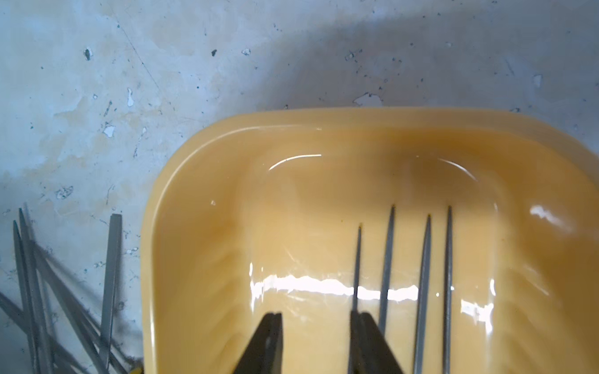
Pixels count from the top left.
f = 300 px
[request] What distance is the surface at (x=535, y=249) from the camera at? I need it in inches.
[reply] Maybe 5.6 inches.
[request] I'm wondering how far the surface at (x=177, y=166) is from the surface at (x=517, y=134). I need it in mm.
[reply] Looks like 110 millimetres.
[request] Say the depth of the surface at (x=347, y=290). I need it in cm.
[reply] Somewhere near 17.0 centimetres.
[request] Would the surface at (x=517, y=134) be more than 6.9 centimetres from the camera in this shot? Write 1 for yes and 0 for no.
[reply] 1
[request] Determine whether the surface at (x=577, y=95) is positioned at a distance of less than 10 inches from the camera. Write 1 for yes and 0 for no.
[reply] 1
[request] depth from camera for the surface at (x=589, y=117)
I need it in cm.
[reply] Depth: 13.7 centimetres.
